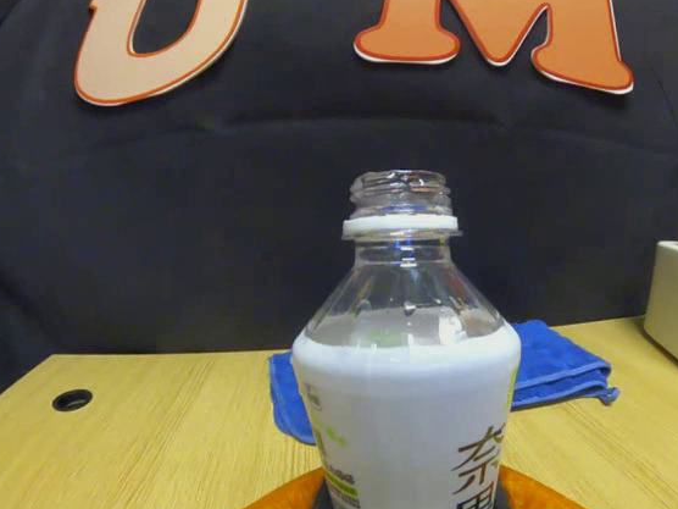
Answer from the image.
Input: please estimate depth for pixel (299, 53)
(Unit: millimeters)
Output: 411mm
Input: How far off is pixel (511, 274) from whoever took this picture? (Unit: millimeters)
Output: 471mm
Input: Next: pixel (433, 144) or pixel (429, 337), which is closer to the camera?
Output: pixel (429, 337)
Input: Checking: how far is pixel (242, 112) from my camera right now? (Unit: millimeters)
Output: 428mm
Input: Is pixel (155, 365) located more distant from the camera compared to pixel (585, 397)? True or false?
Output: true
